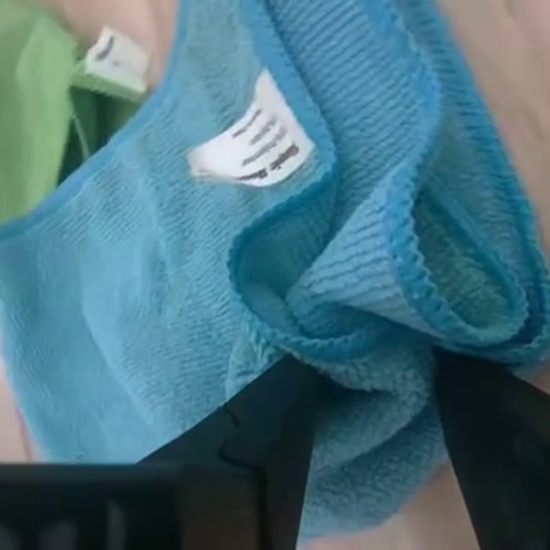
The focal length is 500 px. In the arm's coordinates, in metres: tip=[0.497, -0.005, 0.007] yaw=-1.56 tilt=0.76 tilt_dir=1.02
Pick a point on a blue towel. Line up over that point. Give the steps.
Blue towel: pixel (287, 274)
Where the gripper would land: (377, 361)
Gap right in the picture ≈ -0.020 m
Gap up in the picture ≈ 0.019 m
Picture right, in the arm's axes = (cos(yaw), sin(yaw)) = (cos(-1.56), sin(-1.56)) = (0.011, -1.000)
Picture up, in the arm's axes = (-sin(yaw), cos(yaw)) = (1.000, 0.011)
Move = gap right × picture right + gap up × picture up = -0.020 × (0.011, -1.000) + 0.019 × (1.000, 0.011) = (0.019, 0.020) m
Target = tip + move = (0.497, -0.005) + (0.019, 0.020) = (0.516, 0.015) m
Distance to move = √(0.019² + 0.020²) = 0.028 m
Lined up already (within 0.02 m)? 0.028 ≥ 0.02, so no
